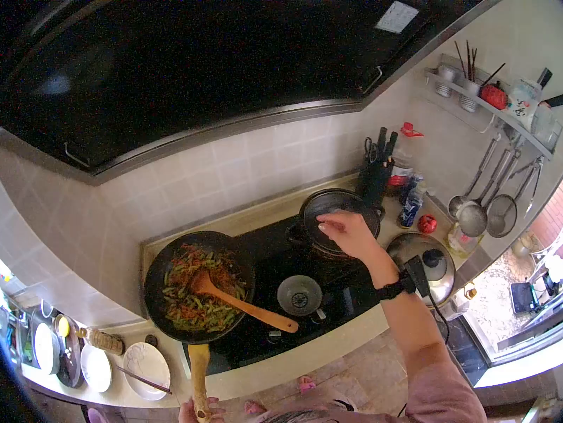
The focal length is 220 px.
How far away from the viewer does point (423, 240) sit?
2.205 feet

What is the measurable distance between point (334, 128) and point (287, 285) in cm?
52.0

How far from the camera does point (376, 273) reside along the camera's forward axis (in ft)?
1.074

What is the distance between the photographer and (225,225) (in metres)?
0.732

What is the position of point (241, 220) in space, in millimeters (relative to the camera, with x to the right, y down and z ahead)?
(-139, 31, 741)

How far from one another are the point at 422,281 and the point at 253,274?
17.34 inches

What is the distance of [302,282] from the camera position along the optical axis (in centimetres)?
56.8

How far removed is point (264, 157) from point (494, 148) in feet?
2.352

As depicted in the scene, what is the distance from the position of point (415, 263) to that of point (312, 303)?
0.340m

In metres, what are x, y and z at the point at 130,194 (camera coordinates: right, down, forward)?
(-0.446, -0.045, 0.521)

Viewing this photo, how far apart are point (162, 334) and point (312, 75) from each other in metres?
0.862

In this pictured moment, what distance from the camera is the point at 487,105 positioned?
1.133 feet

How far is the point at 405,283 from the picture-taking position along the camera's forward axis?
296mm

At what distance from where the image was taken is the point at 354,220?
1.162 ft

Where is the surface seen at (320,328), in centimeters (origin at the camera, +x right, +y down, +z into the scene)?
(10.1, 32.4, 52.8)

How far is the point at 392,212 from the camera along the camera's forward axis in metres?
0.750

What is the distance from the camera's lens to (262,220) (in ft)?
2.381

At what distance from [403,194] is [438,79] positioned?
0.448m

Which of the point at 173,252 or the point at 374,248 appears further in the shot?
the point at 173,252

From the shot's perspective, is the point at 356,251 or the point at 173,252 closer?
the point at 356,251
